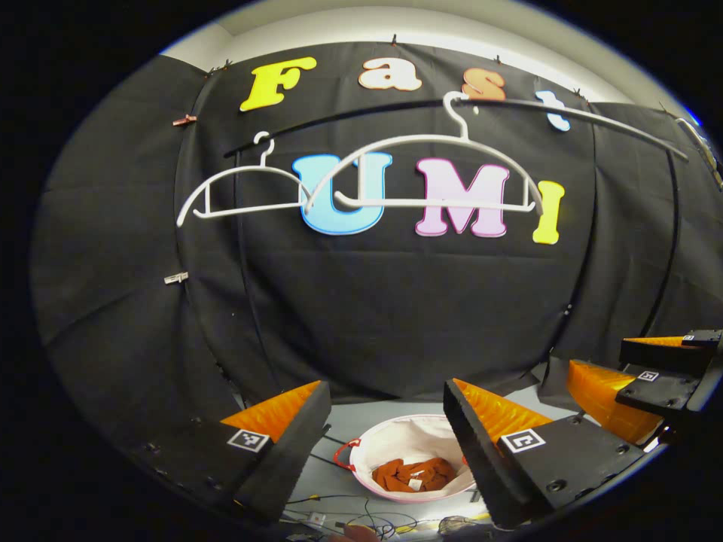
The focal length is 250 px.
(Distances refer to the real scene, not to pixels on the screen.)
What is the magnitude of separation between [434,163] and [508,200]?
31.6 cm

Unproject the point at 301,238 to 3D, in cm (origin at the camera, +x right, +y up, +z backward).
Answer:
(-20.4, 12.5, -79.1)

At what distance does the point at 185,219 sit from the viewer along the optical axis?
0.744 metres

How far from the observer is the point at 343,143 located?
2.357 ft

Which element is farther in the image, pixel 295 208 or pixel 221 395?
pixel 221 395

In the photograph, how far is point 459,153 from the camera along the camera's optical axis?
0.692 metres

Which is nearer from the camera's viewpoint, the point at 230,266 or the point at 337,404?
the point at 230,266

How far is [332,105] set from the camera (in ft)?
2.186

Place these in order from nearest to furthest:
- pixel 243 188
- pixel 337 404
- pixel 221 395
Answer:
1. pixel 243 188
2. pixel 221 395
3. pixel 337 404

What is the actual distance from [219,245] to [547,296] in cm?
141.4

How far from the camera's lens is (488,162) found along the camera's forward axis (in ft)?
2.274

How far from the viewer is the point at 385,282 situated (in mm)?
831

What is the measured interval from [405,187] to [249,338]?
933mm

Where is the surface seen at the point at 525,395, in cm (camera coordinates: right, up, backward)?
(91.7, -82.1, -96.5)

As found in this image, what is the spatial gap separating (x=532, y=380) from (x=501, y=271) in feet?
3.027

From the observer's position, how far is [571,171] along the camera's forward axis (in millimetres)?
640

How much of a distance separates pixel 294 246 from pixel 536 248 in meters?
0.923

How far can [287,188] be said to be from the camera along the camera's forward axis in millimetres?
762

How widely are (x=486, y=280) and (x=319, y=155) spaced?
2.596 ft

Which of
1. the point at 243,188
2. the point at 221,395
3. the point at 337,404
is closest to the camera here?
the point at 243,188

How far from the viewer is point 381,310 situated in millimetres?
870

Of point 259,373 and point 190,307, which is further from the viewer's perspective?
point 259,373

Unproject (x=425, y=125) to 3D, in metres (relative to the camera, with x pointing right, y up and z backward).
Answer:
(0.208, 0.586, -0.680)
